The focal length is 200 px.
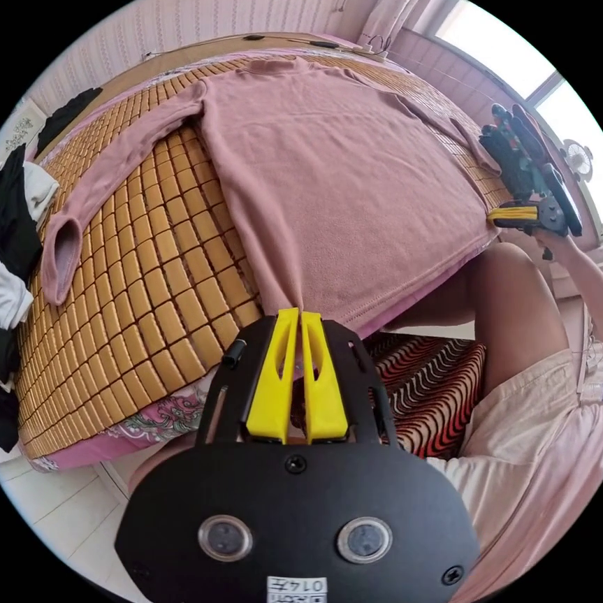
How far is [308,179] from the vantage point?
0.20m

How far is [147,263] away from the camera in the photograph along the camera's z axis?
0.531 ft

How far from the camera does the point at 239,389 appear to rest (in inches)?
2.77

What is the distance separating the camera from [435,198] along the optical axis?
23.3cm

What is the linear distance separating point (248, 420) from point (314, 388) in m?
0.03

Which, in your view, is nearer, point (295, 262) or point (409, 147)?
point (295, 262)

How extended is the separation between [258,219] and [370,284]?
125 mm

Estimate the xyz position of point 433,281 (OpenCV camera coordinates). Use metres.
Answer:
(0.165, -0.026, 0.214)

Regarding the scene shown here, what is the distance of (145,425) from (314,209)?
0.29 m

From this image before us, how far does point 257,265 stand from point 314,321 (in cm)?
8.8

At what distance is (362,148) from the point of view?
0.23 metres

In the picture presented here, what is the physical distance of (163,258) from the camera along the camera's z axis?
0.545 feet

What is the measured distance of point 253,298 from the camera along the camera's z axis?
0.17 meters

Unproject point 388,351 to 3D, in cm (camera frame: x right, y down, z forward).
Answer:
(17.4, 9.9, 36.2)

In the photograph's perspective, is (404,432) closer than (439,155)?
Yes

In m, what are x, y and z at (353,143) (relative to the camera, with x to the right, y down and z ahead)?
(0.075, -0.234, 0.232)

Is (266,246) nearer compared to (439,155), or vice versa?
(266,246)

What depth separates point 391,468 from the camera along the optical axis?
0.133 feet

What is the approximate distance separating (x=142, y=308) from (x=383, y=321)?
0.798 ft

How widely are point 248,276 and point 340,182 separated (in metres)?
0.16

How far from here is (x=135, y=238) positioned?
0.540 ft
